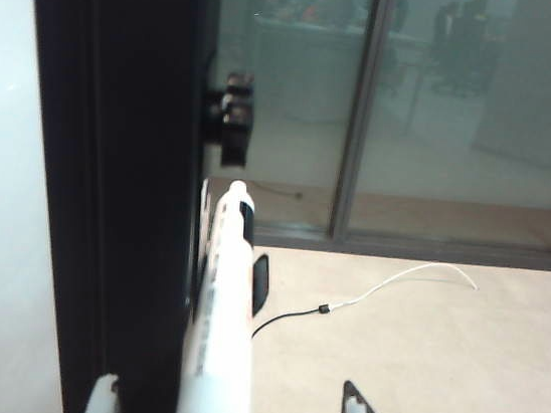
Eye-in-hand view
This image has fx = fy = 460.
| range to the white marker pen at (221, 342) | 0.11 metres |
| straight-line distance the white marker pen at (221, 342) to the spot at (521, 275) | 2.04 metres |
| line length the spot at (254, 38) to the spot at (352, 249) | 0.88 metres |
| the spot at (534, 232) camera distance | 1.86 metres |
